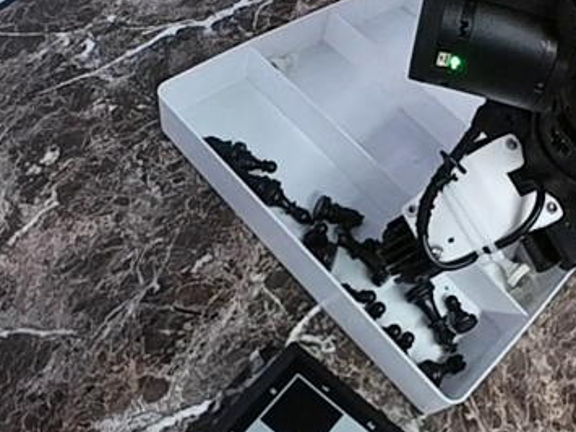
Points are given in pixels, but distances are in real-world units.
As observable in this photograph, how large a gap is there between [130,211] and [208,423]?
0.14m

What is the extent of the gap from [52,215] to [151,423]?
145mm

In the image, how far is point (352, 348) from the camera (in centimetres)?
31.5

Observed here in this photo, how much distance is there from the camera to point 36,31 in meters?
0.41

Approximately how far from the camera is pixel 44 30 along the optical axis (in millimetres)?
414

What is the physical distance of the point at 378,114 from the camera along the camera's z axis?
409 millimetres

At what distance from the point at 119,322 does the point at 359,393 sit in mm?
142

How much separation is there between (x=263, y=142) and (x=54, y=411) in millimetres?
218

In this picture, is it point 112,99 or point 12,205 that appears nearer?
point 12,205

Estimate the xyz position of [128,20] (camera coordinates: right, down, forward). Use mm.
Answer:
(-132, -161, 430)

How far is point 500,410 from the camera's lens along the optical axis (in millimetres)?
306

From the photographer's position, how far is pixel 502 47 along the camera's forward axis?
192mm

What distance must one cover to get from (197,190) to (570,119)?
0.23 meters

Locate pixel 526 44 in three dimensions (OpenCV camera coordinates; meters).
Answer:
(0.088, -0.065, 0.189)

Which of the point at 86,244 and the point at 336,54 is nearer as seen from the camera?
the point at 86,244

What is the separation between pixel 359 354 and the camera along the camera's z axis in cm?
31.4

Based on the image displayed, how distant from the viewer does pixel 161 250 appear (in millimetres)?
331

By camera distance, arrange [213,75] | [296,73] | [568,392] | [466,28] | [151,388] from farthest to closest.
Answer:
[296,73], [213,75], [568,392], [151,388], [466,28]

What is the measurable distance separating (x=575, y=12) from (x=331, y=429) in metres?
0.23

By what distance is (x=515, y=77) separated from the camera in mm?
197

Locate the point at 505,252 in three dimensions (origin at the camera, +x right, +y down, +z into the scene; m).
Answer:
(0.110, 0.018, 0.268)

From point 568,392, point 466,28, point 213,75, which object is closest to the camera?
point 466,28

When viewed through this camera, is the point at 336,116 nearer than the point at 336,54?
Yes
